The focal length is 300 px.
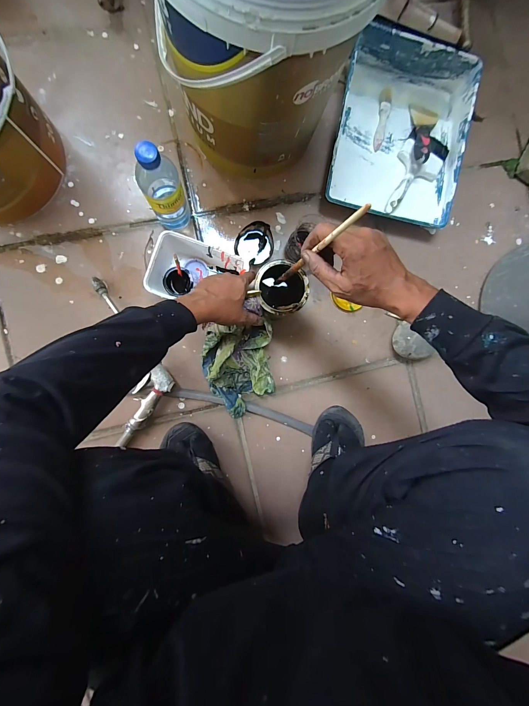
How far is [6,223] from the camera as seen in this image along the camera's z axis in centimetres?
56.1

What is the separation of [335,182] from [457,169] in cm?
26.4

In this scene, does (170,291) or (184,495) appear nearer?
(184,495)

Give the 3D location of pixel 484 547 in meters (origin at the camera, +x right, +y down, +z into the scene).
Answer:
(0.191, 0.166, 0.264)

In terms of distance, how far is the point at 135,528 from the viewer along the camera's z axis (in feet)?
0.812

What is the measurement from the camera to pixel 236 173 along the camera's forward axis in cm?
61.3

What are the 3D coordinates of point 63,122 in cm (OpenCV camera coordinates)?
(-40.1, -46.2, 56.9)

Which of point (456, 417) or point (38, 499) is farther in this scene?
point (456, 417)

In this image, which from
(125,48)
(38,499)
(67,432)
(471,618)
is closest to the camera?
(38,499)

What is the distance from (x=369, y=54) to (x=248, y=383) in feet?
2.494

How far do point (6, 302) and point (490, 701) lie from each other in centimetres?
86.7

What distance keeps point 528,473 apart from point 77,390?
1.287 ft

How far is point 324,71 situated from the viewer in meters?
0.381

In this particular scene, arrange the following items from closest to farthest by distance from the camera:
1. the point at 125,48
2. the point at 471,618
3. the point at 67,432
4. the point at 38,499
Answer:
the point at 38,499, the point at 67,432, the point at 471,618, the point at 125,48

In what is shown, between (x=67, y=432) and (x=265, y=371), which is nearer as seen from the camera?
(x=67, y=432)

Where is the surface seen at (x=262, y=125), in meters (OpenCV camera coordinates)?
(-0.003, -0.361, 0.445)

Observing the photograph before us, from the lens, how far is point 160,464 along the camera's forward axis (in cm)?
27.9

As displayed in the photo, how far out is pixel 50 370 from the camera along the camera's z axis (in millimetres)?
267

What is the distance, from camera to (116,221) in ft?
1.962

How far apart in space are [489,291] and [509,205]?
23.2 centimetres

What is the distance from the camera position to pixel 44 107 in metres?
0.563

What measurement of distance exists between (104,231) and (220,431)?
477mm

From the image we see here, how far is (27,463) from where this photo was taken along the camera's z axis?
0.203 meters
